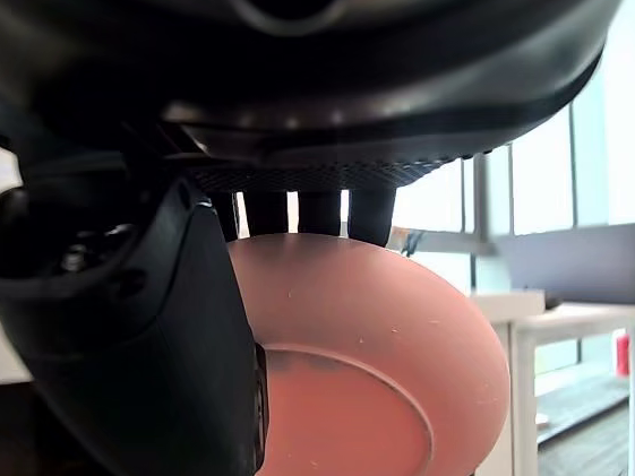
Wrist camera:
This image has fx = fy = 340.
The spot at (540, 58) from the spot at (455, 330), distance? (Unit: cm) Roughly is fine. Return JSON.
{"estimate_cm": 8}

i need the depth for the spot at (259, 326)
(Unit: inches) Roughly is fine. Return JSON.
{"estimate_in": 4}

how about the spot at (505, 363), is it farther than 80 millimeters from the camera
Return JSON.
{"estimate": true}

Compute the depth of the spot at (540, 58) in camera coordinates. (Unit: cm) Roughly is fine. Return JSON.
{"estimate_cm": 5}

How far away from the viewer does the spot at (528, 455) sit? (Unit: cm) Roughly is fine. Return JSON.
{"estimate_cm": 53}

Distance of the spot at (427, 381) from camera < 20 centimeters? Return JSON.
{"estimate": true}

